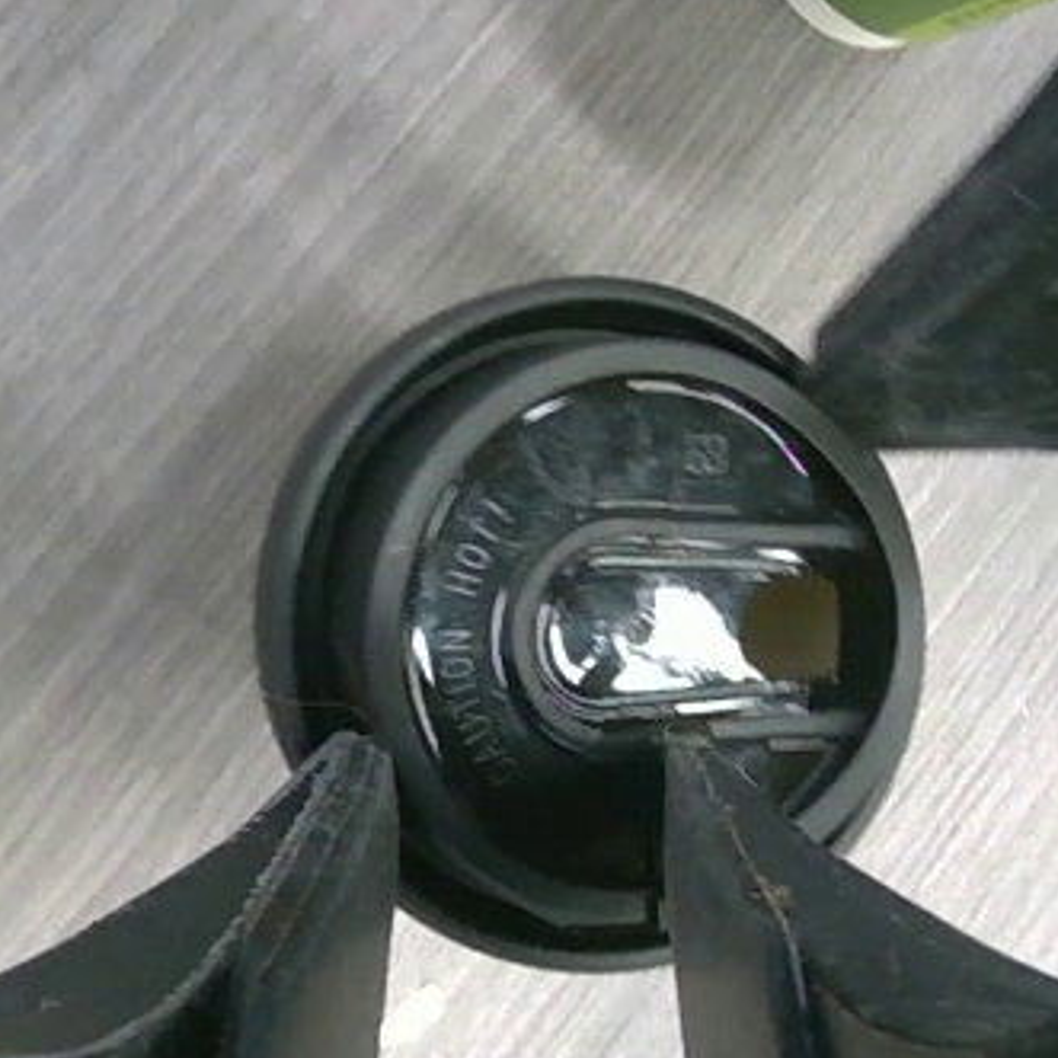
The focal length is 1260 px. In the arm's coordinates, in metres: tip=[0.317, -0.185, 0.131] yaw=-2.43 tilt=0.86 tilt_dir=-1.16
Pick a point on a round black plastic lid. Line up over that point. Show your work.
Round black plastic lid: at (576, 538)
Where the gripper would land: (527, 764)
Error right in the image ≈ 0.004 m
Error up in the image ≈ 0.027 m
Image right, in the arm's axes = (cos(yaw), sin(yaw)) = (cos(-2.43), sin(-2.43)) = (-0.757, -0.653)
Image up, in the arm's axes = (-sin(yaw), cos(yaw)) = (0.653, -0.757)
Move = error right × image right + error up × image up = 0.004 × (-0.757, -0.653) + 0.027 × (0.653, -0.757) = (0.015, -0.023) m
Goal = tip + move = (0.317, -0.185) + (0.015, -0.023) = (0.332, -0.208) m
Length of the move = √(0.015² + (-0.023)²) = 0.027 m
Lined up before moving (within 0.02 m)? 0.027 ≥ 0.02, so no
